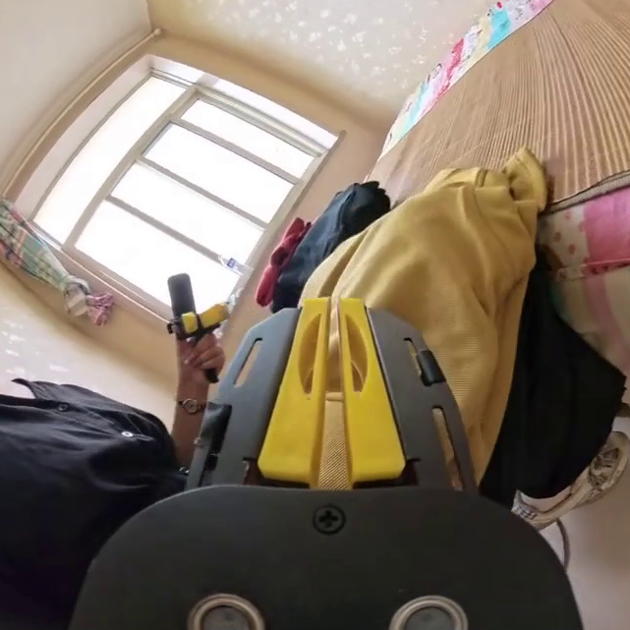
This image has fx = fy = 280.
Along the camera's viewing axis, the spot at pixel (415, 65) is 1.157 meters out.
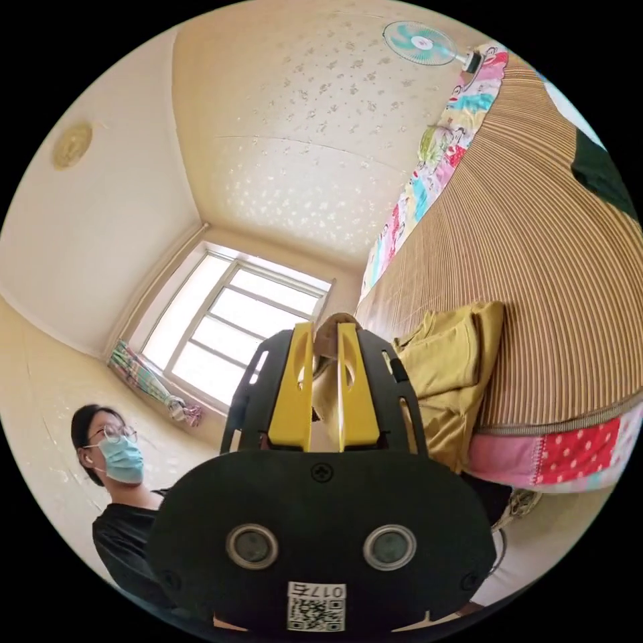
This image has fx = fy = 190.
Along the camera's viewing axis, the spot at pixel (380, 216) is 1.420 meters out.
